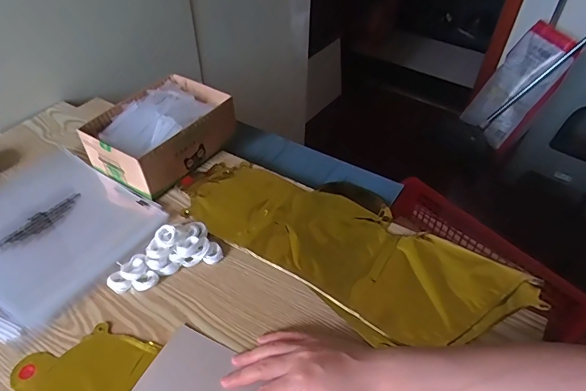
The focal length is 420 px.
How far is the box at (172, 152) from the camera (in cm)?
59.5
